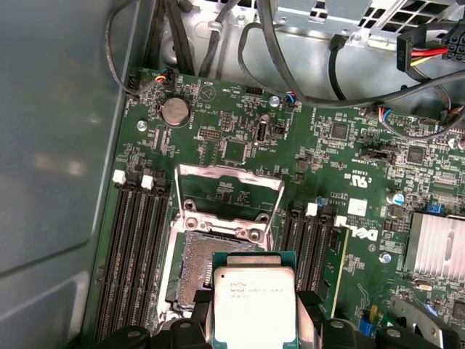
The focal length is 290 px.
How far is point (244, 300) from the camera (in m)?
0.138
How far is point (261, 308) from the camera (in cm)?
13.7
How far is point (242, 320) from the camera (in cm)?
13.7
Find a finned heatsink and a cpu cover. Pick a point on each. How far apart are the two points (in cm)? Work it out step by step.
Finned heatsink: at (436, 243), depth ~ 19.8 cm
Cpu cover: at (229, 174), depth ~ 20.8 cm
Difference across the image ~ 15.3 cm
Depth difference = 20.8 - 19.8 = 1.0 cm
Straight-line distance = sqrt(difference across the image**2 + depth difference**2) = sqrt(15.3**2 + 1.0**2) = 15.3 cm
